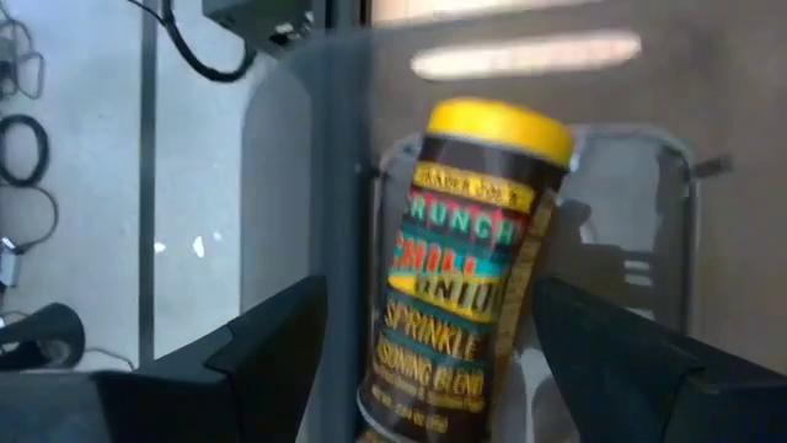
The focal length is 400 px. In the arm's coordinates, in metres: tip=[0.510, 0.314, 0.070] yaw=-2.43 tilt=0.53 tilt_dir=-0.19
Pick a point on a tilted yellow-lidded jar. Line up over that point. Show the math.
Tilted yellow-lidded jar: at (474, 246)
Spot straight below the gripper: (440, 292)
Error right in the picture ≈ 0.010 m
Error up in the picture ≈ 0.014 m
Picture right, in the arm's axes = (cos(yaw), sin(yaw)) = (cos(-2.43), sin(-2.43)) = (-0.757, -0.653)
Picture up, in the arm's axes = (-sin(yaw), cos(yaw)) = (0.653, -0.757)
Move = error right * picture right + error up * picture up = 0.010 * (-0.757, -0.653) + 0.014 * (0.653, -0.757) = (0.002, -0.017) m
New position = tip + move = (0.510, 0.314) + (0.002, -0.017) = (0.512, 0.297) m
Distance to move = sqrt(0.002^2 + (-0.017)^2) = 0.017 m
Already lined up (within 0.02 m)? 0.017 < 0.02, so yes
